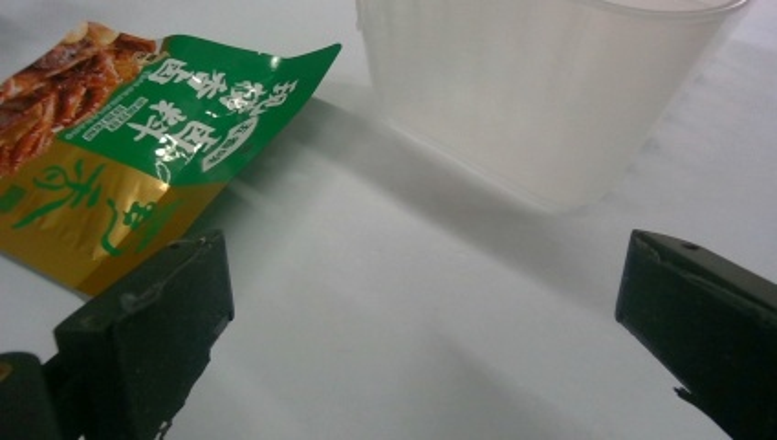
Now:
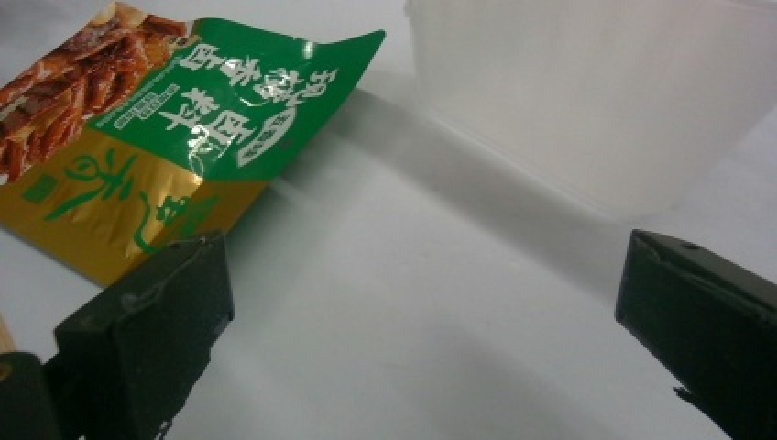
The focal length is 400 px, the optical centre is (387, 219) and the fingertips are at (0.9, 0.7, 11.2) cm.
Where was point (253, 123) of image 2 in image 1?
[219, 132]
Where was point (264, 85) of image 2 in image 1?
[230, 97]
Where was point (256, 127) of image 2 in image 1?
[221, 136]
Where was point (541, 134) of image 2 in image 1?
[484, 135]
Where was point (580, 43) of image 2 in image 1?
[505, 51]
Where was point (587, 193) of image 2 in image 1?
[529, 188]
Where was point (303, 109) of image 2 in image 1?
[264, 117]
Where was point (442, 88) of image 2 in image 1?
[393, 96]
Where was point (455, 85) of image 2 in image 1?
[404, 92]
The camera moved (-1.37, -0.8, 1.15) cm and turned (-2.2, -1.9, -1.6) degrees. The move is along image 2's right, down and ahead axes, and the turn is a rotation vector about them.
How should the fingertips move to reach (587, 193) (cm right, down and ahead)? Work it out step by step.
Match in image 1: (529, 188)
Lens distortion: small
Corrected for the turn = (529, 188) rotated by (2.2, 1.9, 1.6) degrees = (546, 176)
Shift in x = 546 - 587 = -41 px
Pixels from centre = 546 - 387 = 159 px
Depth = (focal length * move right - pixels from centre * move ahead) / shift = (400 * (-1.37) - 159 * 1.15) / (-41) = (-548 - 182.85) / (-41) = -730.85 / (-41) = 17.8 cm
Right of the camera = (x - centre x) * depth / focal length = (587 - 387) * 17.8 / 400 = 8.9 cm
Down from the camera = (y - centre y) * depth / focal length = (193 - 219) * 17.8 / 400 = -1.2 cm
Offset = (right, down, depth) - fingertips = (8.9, -1.2, 17.8) - (0.9, 0.7, 11.2) = (8.0, -1.9, 6.6) cm
Is that point where the fingertips would close? no
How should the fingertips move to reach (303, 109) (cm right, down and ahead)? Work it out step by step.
Match in image 1: (264, 117)
Lens distortion: small
Corrected for the turn = (264, 117) rotated by (2.2, 1.9, 1.6) degrees = (280, 98)
Shift in x = 280 - 303 = -23 px
Pixels from centre = 280 - 387 = -107 px
Depth = (focal length * move right - pixels from centre * move ahead) / shift = (400 * (-1.37) - (-107) * 1.15) / (-23) = (-548 - (-123.05)) / (-23) = -424.95 / (-23) = 18.5 cm
Right of the camera = (x - centre x) * depth / focal length = (303 - 387) * 18.5 / 400 = -3.9 cm
Down from the camera = (y - centre y) * depth / focal length = (109 - 219) * 18.5 / 400 = -5.1 cm
Offset = (right, down, depth) - fingertips = (-3.9, -5.1, 18.5) - (0.9, 0.7, 11.2) = (-4.8, -5.8, 7.3) cm
Is that point where the fingertips would close? no
